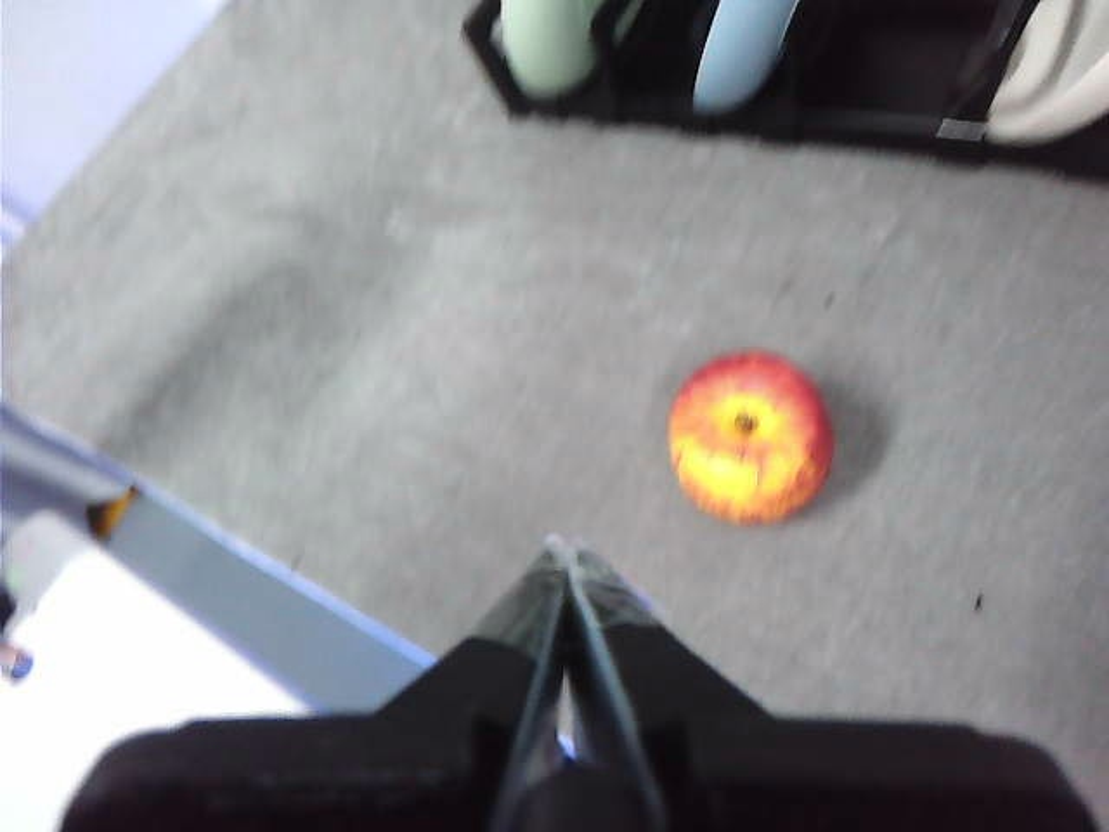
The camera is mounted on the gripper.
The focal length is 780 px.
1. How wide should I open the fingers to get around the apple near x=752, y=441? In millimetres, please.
approx. 66 mm
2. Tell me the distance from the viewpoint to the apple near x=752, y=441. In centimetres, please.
approx. 31.6 cm
